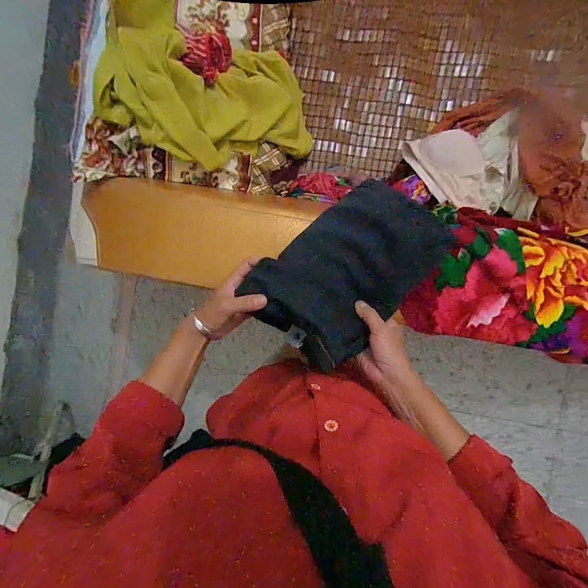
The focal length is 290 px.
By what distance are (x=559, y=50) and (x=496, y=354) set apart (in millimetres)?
937

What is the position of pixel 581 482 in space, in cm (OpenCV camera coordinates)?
(108.8, 71.2, 110.1)

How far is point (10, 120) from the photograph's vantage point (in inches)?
41.62

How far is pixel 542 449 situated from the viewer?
1.150 metres

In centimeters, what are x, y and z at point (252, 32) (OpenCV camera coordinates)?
(-9.2, -57.5, 64.2)

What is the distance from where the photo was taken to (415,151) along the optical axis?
24.45 inches

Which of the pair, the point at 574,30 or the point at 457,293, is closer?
the point at 457,293

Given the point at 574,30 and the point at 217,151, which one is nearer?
the point at 217,151

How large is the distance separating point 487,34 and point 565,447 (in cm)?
142.3

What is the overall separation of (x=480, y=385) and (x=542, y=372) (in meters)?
0.216

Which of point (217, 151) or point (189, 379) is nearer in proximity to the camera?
point (189, 379)

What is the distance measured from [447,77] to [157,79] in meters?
0.688

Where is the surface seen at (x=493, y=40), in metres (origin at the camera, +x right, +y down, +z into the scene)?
(0.491, -0.623, 0.715)

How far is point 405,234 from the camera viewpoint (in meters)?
0.450

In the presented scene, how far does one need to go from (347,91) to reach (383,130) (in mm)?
134

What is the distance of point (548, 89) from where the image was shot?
69.1 cm

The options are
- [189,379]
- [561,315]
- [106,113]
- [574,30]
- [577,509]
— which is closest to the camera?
[189,379]

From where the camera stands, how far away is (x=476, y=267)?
431 millimetres

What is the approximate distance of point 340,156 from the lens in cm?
76.1

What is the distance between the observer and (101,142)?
58.7 cm

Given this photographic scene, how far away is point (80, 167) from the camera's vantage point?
1.803 ft

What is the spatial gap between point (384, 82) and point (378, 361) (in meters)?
0.741

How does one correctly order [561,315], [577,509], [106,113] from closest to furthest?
[561,315] → [106,113] → [577,509]
